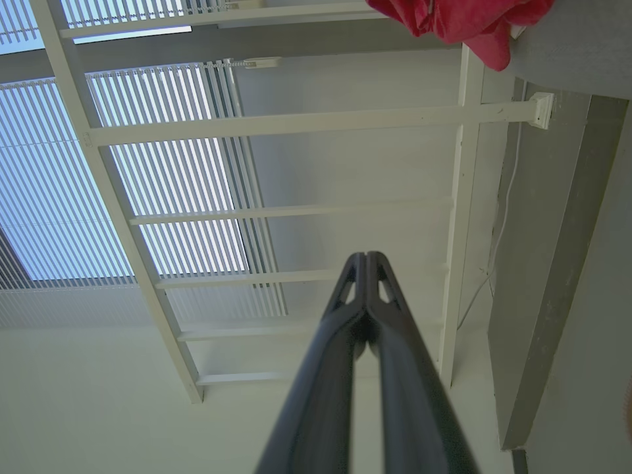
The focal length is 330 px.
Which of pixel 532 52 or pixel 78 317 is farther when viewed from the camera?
pixel 78 317

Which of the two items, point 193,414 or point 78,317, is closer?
point 193,414

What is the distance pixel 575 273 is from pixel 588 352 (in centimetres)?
16.2

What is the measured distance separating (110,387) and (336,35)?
131.3 centimetres

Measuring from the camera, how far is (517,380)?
0.86m

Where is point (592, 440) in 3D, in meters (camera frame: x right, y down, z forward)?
(0.573, 0.425, 0.586)

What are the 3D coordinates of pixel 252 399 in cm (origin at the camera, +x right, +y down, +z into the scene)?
(-20.3, 52.8, 107.4)

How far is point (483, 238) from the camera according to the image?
0.86 m

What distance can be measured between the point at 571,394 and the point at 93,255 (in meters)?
1.44

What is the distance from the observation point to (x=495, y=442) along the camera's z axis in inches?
38.29

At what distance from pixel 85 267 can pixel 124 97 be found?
2.153 feet

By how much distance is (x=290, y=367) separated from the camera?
3.608 feet

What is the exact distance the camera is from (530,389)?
806 millimetres

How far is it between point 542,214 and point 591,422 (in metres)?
0.45

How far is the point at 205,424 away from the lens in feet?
3.46

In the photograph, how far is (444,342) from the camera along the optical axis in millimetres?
1036

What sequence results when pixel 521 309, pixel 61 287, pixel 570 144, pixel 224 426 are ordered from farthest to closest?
pixel 61 287 → pixel 224 426 → pixel 521 309 → pixel 570 144

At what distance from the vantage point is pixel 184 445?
103.4 centimetres

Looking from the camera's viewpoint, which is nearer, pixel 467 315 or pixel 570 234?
pixel 570 234

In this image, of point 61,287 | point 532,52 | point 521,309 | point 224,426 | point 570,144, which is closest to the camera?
point 532,52

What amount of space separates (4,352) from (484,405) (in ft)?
5.81

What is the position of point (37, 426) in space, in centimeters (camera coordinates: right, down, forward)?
(-92.3, 62.8, 113.3)

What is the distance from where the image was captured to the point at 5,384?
1235 mm
